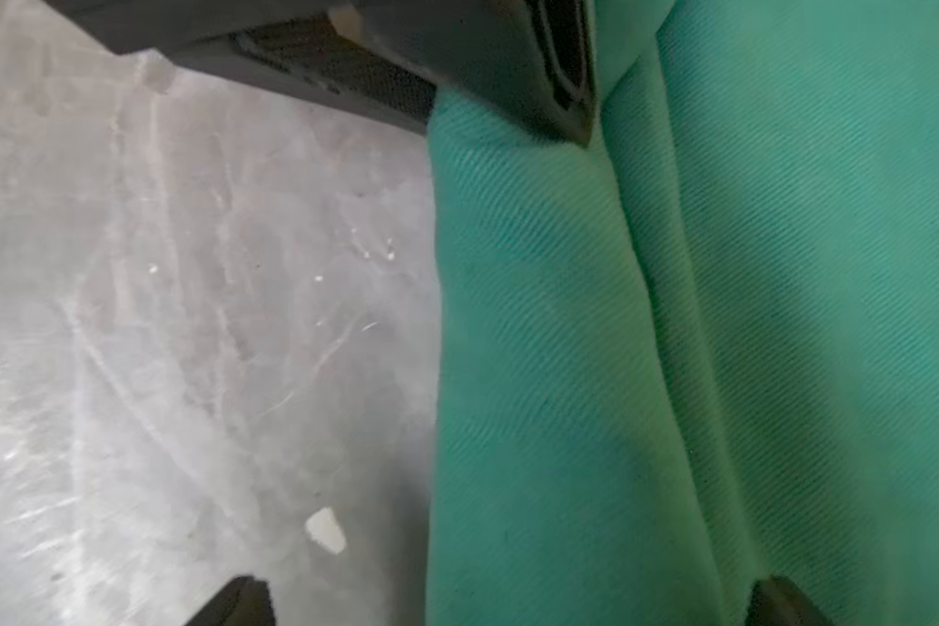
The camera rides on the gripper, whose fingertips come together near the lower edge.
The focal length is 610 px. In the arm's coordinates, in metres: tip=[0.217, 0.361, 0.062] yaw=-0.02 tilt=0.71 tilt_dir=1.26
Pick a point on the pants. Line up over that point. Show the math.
Pants: at (932, 279)
Where the gripper would land: (483, 593)
Gap right in the picture ≈ 0.129 m
Gap up in the picture ≈ 0.061 m
Picture right, in the arm's axes = (cos(yaw), sin(yaw)) = (cos(-0.02), sin(-0.02)) = (1.000, -0.020)
Picture up, in the arm's axes = (-sin(yaw), cos(yaw)) = (0.020, 1.000)
Move = gap right × picture right + gap up × picture up = 0.129 × (1.000, -0.020) + 0.061 × (0.020, 1.000) = (0.130, 0.058) m
New position = tip + move = (0.217, 0.361) + (0.130, 0.058) = (0.347, 0.419) m
Length of the move = √(0.130² + 0.058²) = 0.142 m
Already lined up (within 0.02 m)? 0.142 ≥ 0.02, so no
